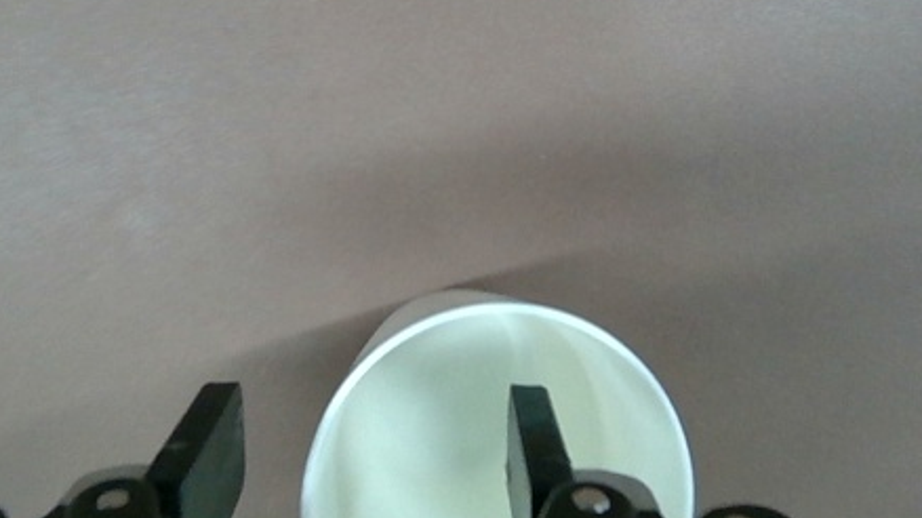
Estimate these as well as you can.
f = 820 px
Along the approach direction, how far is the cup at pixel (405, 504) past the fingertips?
52 mm
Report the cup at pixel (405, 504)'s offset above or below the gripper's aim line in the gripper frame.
down 39 mm
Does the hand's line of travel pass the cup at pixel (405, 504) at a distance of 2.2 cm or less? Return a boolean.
false
